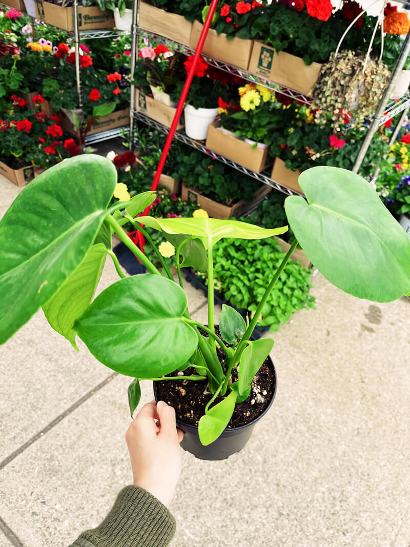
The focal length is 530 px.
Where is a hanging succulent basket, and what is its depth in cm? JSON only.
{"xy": [351, 85], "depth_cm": 166.0}
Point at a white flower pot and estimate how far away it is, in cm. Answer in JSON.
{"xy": [198, 121], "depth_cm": 216.1}
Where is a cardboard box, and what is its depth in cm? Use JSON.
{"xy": [221, 207], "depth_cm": 223.0}
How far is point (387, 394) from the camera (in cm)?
189.3
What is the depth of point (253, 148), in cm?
203.7
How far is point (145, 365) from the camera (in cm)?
89.0
